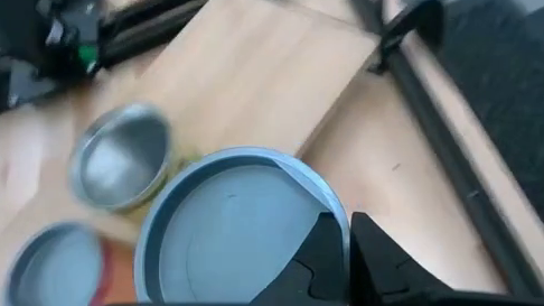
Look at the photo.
What's the depth of the spot at pixel (275, 211) in this frame? Reply in plain English.
=> The depth is 0.111 m.
Is the spot at pixel (378, 76) or the spot at pixel (424, 247) the nearer one? Reply in plain English.
=> The spot at pixel (424, 247) is nearer the lens.
Need depth of the spot at pixel (279, 256) from the camera. Reply in plain English.
=> About 0.107 m from the camera.
What is the distance between the camera and the spot at pixel (260, 178)? Reply in plain English.
=> The spot at pixel (260, 178) sits about 0.115 m away.
Could you check which is nearer to the camera, the spot at pixel (285, 59) or the spot at pixel (348, 18)? Reply in plain English.
=> That would be the spot at pixel (285, 59).
dist the spot at pixel (378, 76) to the spot at pixel (275, 211)? Reply in plain English.
=> My estimate is 0.282 m.
If I drew a straight line from the spot at pixel (260, 178) to the spot at pixel (348, 18), how long would it be? Reply in plain English.
=> Roughly 0.340 m.
